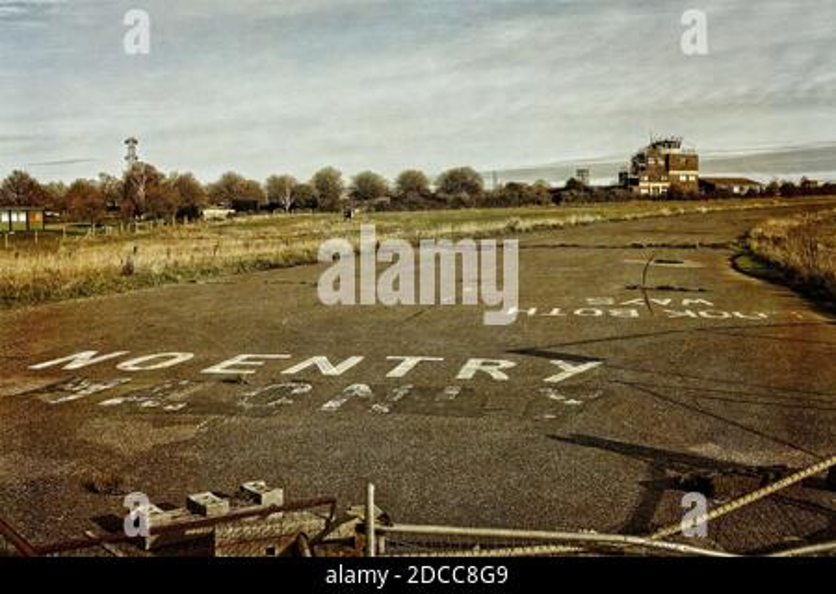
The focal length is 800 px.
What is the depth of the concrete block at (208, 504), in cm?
565.0
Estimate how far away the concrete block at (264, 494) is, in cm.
585.9
